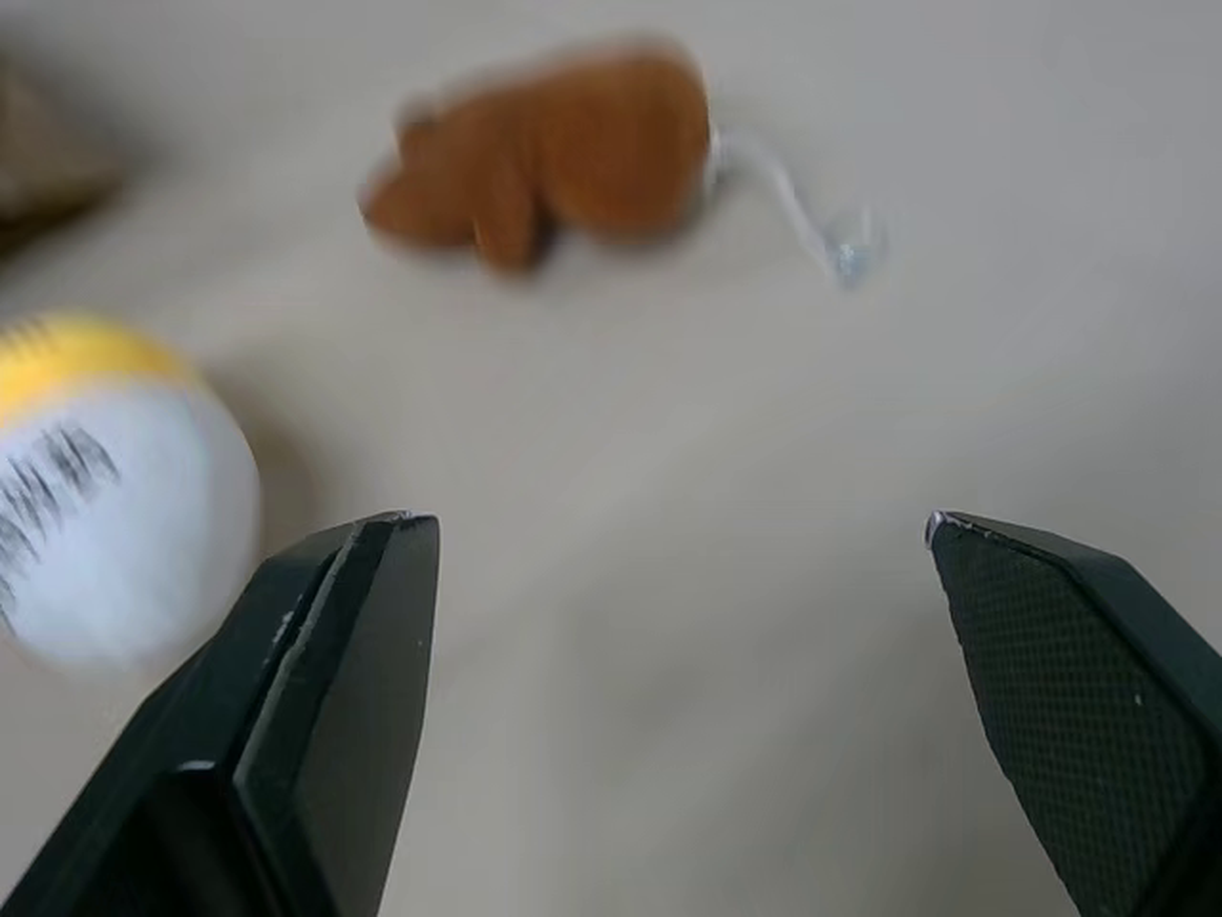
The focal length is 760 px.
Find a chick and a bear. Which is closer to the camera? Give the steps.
Chick: pixel (104, 490), depth ~ 15.0 cm
Bear: pixel (547, 153), depth ~ 22.1 cm
Comparison: 15.0 < 22.1
Answer: chick
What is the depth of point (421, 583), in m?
0.090
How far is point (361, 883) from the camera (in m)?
0.066
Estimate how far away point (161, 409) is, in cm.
16.2
